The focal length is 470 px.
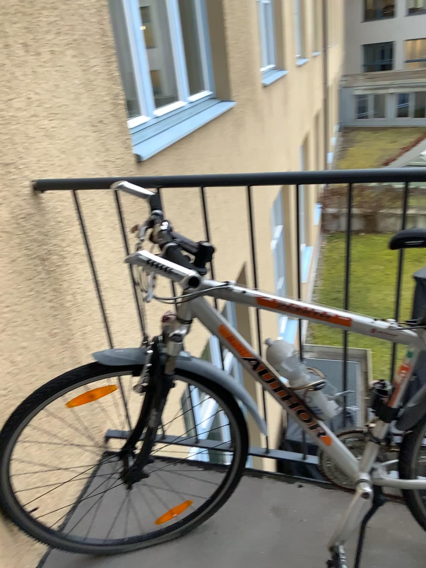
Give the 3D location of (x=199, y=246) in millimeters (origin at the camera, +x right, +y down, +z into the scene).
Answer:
(-28, -73, 1087)

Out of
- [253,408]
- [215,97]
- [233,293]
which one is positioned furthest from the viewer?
[215,97]

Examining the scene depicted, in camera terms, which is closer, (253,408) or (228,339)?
(228,339)

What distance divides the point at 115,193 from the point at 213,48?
2.70 meters

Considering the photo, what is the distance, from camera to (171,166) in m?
2.56

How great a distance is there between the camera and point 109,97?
1745mm

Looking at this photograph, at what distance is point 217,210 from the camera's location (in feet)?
11.4

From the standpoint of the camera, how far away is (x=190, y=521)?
1.45 m

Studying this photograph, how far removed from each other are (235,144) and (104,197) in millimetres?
2089

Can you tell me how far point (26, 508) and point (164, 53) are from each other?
2452 millimetres

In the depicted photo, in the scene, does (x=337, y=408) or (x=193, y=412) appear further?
(x=193, y=412)

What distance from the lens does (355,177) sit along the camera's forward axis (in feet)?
3.62

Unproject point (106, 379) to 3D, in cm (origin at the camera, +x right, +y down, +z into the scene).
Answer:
(-36, 35, 161)

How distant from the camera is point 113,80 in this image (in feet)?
5.79

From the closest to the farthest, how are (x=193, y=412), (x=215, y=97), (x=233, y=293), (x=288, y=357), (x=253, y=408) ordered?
(x=233, y=293) < (x=288, y=357) < (x=253, y=408) < (x=193, y=412) < (x=215, y=97)

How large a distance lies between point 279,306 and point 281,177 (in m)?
0.33

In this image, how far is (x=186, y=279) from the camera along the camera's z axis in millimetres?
848

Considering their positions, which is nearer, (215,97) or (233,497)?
(233,497)

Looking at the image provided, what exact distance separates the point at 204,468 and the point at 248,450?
0.22 meters

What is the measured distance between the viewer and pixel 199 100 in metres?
3.23

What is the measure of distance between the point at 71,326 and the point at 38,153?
558mm

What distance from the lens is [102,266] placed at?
5.67ft

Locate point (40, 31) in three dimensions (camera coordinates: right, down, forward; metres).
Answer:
(-0.50, -0.71, 1.36)
